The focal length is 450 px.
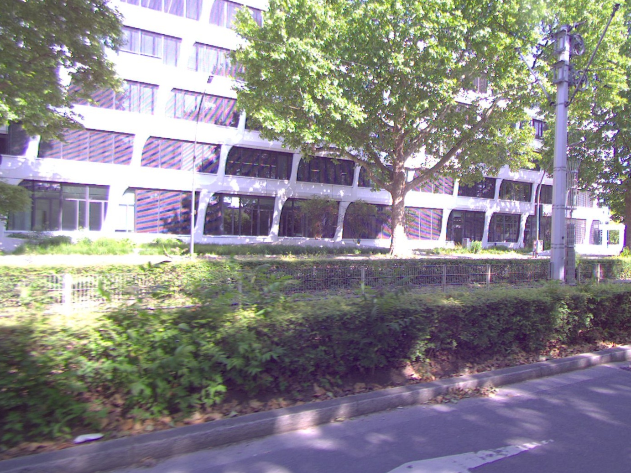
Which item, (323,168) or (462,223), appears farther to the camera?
(462,223)

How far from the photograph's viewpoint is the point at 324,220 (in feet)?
109

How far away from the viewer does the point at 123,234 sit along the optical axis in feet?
94.2

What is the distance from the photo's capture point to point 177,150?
33.6 m

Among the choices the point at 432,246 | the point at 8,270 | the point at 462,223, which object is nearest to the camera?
the point at 8,270

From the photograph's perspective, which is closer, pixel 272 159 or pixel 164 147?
pixel 164 147

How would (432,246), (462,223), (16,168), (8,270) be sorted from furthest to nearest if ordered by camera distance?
1. (462,223)
2. (432,246)
3. (16,168)
4. (8,270)

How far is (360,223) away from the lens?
34.6m

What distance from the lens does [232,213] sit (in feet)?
116

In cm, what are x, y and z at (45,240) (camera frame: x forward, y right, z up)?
(2362, -1322, -19)

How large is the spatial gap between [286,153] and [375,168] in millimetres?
11385

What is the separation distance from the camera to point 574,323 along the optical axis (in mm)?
6167

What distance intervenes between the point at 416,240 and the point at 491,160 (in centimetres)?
1210

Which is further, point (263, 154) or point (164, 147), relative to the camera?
point (263, 154)

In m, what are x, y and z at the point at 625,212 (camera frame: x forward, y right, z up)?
(38.52, 28.34, 2.13)

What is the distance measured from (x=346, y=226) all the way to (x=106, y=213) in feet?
60.5

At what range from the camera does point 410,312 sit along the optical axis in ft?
16.0

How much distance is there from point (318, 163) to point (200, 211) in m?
10.5

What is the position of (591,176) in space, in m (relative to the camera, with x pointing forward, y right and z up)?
(36.86, 23.93, 5.02)

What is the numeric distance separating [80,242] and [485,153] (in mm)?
25669

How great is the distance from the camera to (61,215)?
36.0 meters

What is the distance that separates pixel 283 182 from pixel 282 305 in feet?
107

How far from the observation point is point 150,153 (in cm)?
3286
